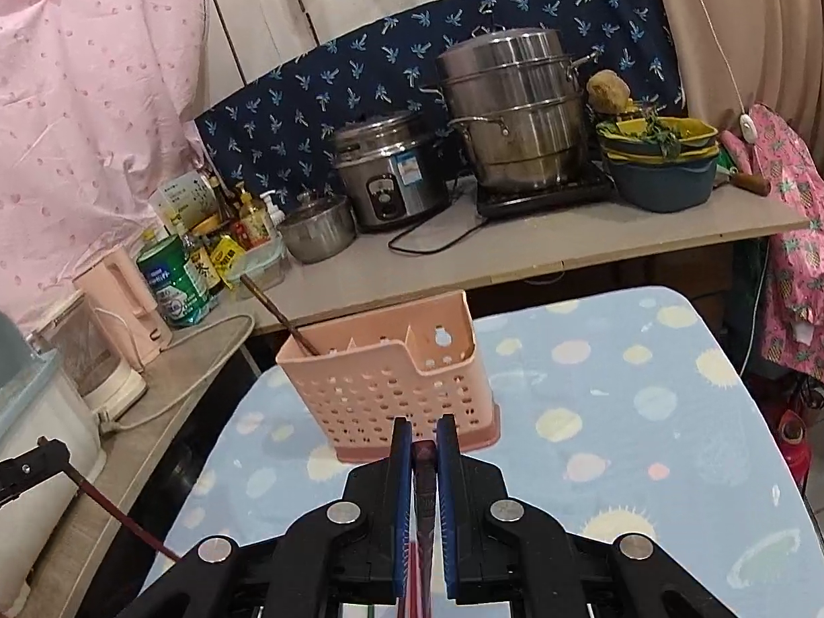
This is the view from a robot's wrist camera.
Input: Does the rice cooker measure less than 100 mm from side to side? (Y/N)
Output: N
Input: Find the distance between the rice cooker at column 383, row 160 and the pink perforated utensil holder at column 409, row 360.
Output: 647 mm
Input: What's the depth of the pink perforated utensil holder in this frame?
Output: 352 mm
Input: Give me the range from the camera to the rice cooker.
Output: 859 mm
